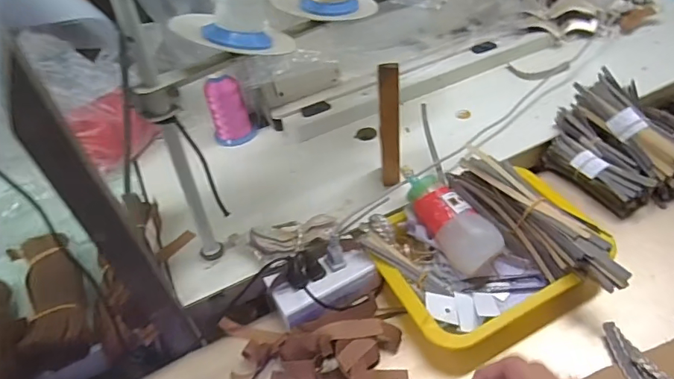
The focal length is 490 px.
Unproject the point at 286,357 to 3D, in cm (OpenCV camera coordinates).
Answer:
(-5.1, 17.7, 51.6)

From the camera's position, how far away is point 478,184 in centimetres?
58.8

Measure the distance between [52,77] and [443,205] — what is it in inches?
23.46

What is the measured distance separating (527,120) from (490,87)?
4.49 inches

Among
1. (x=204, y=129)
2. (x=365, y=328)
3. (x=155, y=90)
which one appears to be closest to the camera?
(x=155, y=90)

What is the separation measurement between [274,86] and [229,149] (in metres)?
0.123

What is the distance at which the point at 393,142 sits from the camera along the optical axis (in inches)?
24.20

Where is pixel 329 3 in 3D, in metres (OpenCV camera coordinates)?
(-0.007, -0.219, 0.578)

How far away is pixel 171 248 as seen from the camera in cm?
63.4

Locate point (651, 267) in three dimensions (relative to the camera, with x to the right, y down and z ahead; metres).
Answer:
(0.382, 0.095, 0.557)

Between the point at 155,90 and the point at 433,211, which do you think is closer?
the point at 155,90

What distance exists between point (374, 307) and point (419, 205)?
0.136 metres

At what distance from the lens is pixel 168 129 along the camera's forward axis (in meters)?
0.519

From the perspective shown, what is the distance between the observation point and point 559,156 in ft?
2.218

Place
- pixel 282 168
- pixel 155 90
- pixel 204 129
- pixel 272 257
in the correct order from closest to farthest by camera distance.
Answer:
pixel 155 90, pixel 272 257, pixel 282 168, pixel 204 129

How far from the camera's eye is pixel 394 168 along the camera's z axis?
642 mm

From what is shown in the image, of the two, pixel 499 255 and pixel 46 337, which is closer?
pixel 46 337

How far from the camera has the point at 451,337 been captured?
49.2 cm

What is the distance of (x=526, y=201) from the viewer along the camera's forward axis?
0.559 metres

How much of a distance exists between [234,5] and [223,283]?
0.308 meters

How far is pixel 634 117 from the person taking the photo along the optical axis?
0.654 meters

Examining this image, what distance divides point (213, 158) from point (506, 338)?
1.621ft

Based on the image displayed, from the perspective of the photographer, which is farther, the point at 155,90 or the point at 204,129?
the point at 204,129
